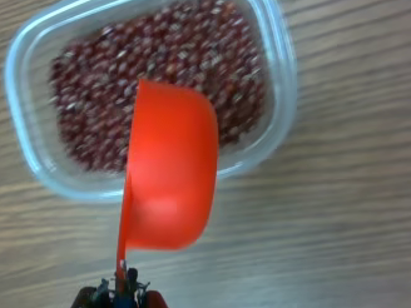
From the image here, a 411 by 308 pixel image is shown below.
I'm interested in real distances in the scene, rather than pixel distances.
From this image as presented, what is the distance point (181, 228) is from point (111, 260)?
214mm

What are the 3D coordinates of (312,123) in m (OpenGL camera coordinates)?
(0.070, 0.021, -0.291)

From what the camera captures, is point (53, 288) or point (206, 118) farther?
point (53, 288)

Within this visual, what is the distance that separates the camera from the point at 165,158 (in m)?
0.118

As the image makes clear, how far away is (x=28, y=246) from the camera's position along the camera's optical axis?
0.318 metres

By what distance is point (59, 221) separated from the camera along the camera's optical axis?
0.313 metres

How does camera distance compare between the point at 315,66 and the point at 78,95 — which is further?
the point at 315,66

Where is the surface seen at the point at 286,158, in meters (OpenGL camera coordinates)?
(0.054, -0.003, -0.296)

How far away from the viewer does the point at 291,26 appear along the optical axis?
0.927ft

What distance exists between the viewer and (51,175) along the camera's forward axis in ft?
0.763

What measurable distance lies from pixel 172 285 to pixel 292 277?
89mm

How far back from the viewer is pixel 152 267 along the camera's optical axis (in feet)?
1.030

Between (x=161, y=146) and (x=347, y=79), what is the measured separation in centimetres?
20.2

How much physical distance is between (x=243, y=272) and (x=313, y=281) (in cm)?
4.9

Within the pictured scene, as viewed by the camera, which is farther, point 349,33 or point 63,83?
point 349,33

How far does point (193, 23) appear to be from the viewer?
0.817 feet

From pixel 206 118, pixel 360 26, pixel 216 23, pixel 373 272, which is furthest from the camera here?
pixel 373 272

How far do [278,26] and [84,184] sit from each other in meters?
0.138

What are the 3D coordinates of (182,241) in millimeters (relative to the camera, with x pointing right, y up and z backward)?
(-7, -27, -125)

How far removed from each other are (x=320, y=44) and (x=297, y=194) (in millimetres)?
102

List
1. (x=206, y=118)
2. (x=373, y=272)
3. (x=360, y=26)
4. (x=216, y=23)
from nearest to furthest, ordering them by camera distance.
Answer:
(x=206, y=118)
(x=216, y=23)
(x=360, y=26)
(x=373, y=272)

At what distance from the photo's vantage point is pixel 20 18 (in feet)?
0.952

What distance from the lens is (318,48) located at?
0.284 meters
